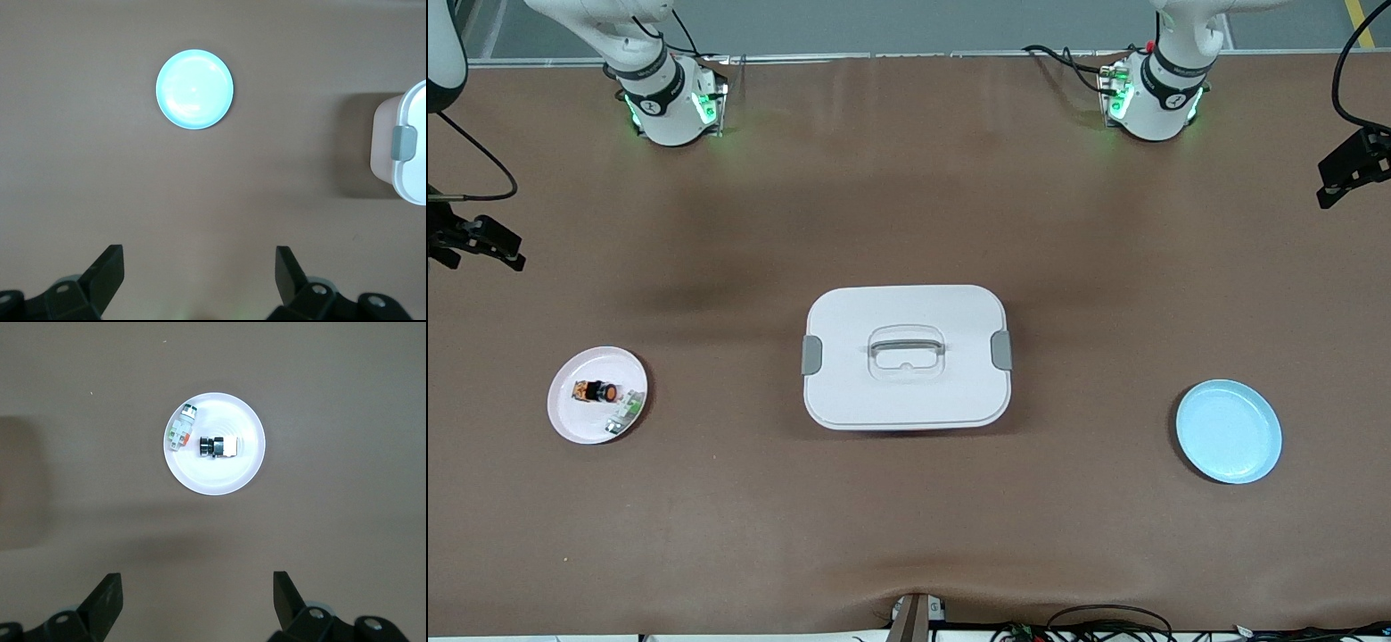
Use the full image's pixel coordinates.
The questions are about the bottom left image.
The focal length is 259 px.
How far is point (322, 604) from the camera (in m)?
0.497
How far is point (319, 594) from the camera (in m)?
0.496
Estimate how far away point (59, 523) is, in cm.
49.5
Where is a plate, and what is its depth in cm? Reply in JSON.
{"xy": [220, 477], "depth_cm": 48.6}
